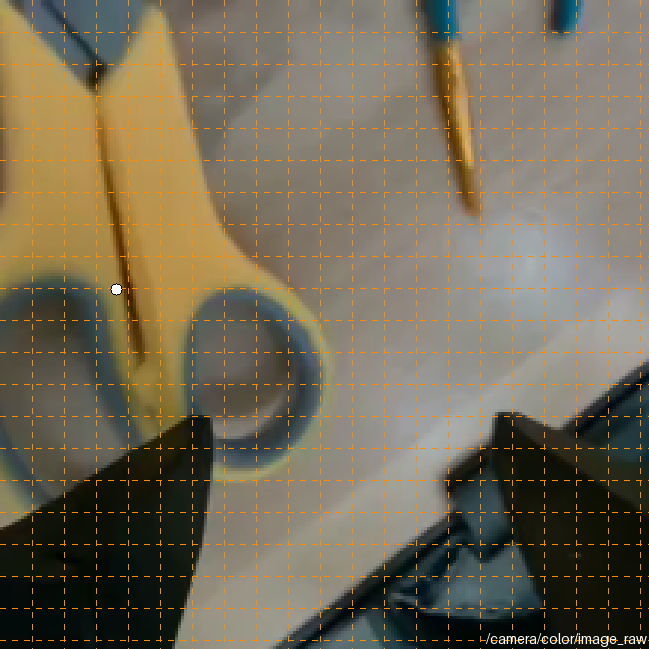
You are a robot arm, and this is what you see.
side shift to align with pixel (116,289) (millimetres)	38 left
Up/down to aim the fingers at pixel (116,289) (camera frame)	up
